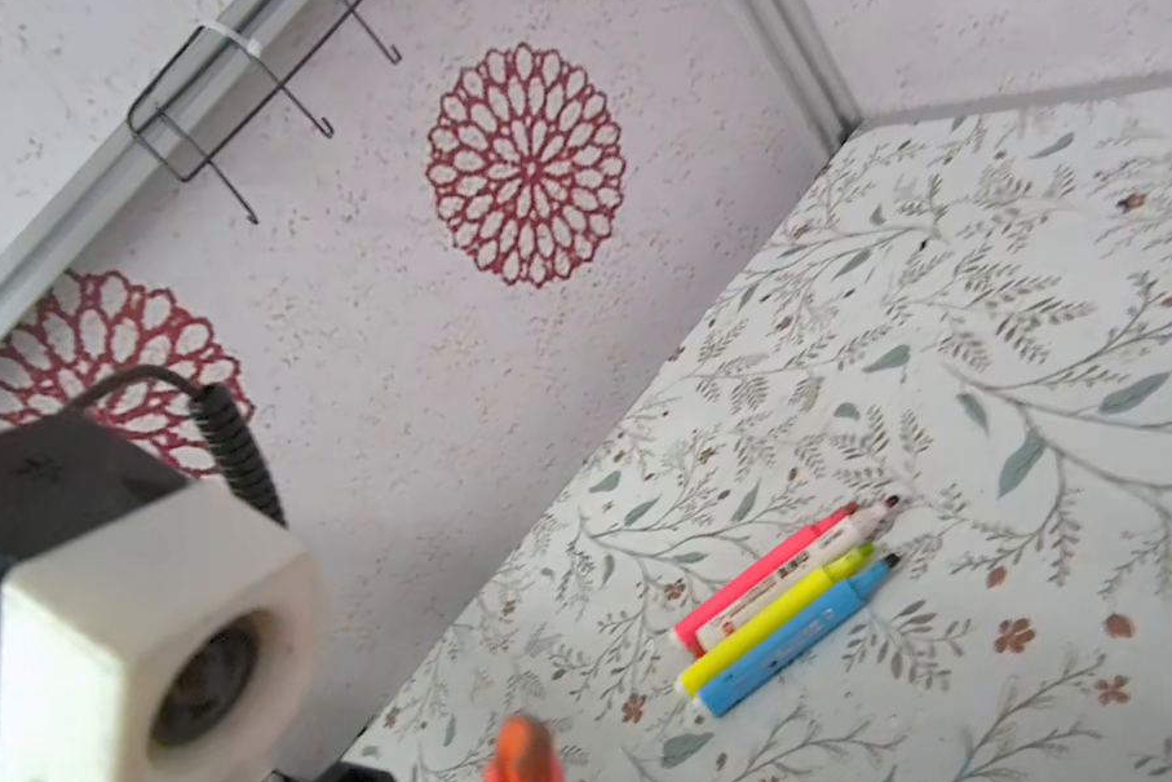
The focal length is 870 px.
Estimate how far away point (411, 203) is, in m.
0.668
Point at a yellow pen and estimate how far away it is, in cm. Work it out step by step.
Pixel: (848, 564)
Edges: (681, 685), (870, 544)
Size in the image = sqrt((870 - 681)**2 + (685 - 544)**2) = 236 px
Physical size ~ 11.7 cm
Depth = focal length * physical size / size in the image = 870 * 11.7 / 236 = 43.1 cm
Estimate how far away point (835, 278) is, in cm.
61.5
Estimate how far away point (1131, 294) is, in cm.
43.2
